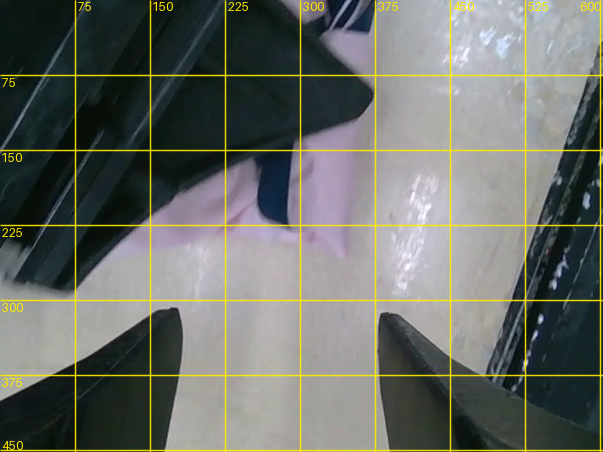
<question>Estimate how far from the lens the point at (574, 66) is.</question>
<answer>The point at (574, 66) lies at roughly 22.6 cm from the camera.</answer>
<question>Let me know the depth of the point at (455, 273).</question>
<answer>The point at (455, 273) appears at a camera distance of 25.1 cm.</answer>
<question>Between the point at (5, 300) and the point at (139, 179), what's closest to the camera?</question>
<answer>Of the point at (5, 300) and the point at (139, 179), nearest the camera position is the point at (139, 179).</answer>
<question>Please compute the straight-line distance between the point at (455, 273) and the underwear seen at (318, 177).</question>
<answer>From the point at (455, 273) to the underwear seen at (318, 177) it is 8.0 cm.</answer>
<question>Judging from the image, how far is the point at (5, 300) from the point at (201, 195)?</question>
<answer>Going straight from the point at (5, 300) to the point at (201, 195) covers 10.0 cm.</answer>
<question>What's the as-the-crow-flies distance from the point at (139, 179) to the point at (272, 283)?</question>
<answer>The vector from the point at (139, 179) to the point at (272, 283) has a length of 10.8 cm.</answer>
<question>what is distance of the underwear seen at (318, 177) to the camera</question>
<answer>The z-distance from the camera to the underwear seen at (318, 177) is 22.3 cm.</answer>
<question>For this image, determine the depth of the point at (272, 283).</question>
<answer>The point at (272, 283) is at a depth of 24.8 cm.</answer>
